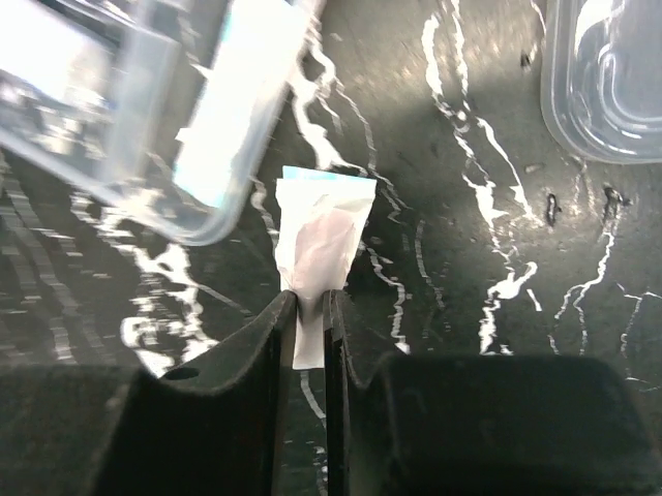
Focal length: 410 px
How far into the scene is point (438, 213), counting from the camera (m)?

0.171 m.

How far into the scene is point (322, 58), counting from the camera (m)?

0.161 m.

How far into the scene is point (241, 300), counting from the camera (m)?

0.206 m.

How far into the scene is point (93, 122), counting from the camera (m)?

0.188 m.

How far into the scene is point (164, 134), counting from the camera (m)?

0.185 m.

How far into the scene is point (250, 213), counting from the camera (m)?

0.190 m.

distance from camera to point (605, 94) (m)?

0.144 m.

